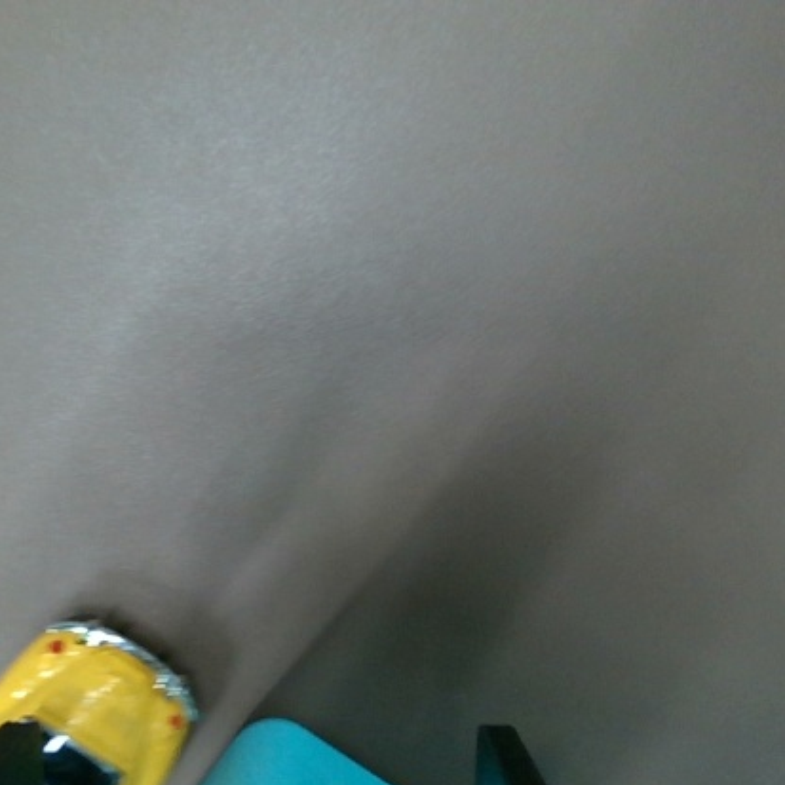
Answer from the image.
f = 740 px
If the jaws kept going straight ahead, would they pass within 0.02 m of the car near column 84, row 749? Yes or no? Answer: No
